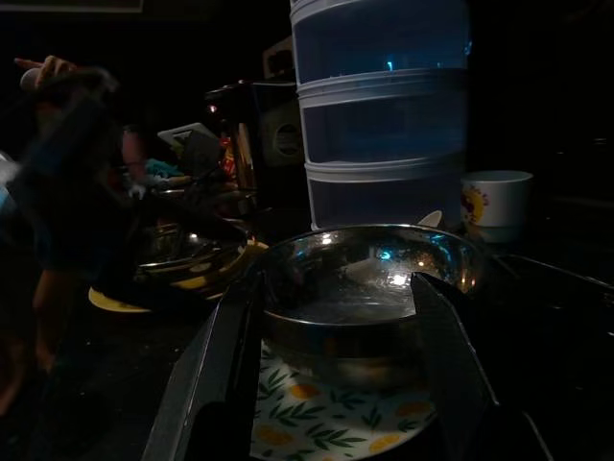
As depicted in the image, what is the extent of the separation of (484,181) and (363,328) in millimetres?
354

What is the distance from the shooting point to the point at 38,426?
26.7cm

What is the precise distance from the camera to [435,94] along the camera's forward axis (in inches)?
18.64

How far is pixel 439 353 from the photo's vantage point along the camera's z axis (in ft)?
0.292

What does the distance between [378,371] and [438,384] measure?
0.438 ft

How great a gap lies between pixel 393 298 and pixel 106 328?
0.299 meters

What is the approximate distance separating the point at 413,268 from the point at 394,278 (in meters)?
0.016

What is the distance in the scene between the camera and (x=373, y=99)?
47.1 cm

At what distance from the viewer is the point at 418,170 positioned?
480mm

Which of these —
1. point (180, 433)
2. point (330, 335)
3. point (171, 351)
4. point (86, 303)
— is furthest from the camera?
point (86, 303)

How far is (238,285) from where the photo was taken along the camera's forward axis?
0.095 m

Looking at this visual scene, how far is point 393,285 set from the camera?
0.945 ft

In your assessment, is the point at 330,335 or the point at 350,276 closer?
the point at 330,335

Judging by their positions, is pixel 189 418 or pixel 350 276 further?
pixel 350 276

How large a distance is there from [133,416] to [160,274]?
16.3 cm

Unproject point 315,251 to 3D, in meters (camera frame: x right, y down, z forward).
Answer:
(0.008, 0.026, 0.330)

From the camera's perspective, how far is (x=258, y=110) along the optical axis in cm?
78.3

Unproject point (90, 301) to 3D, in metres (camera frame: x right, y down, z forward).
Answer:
(-0.261, 0.098, 0.467)

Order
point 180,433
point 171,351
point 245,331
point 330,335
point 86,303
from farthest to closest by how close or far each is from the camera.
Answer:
point 86,303 > point 171,351 > point 330,335 > point 245,331 > point 180,433

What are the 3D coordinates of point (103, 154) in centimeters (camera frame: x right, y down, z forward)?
(-13.2, -4.3, 25.2)

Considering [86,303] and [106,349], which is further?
[86,303]

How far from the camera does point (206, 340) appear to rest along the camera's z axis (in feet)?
0.256

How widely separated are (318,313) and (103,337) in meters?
0.239
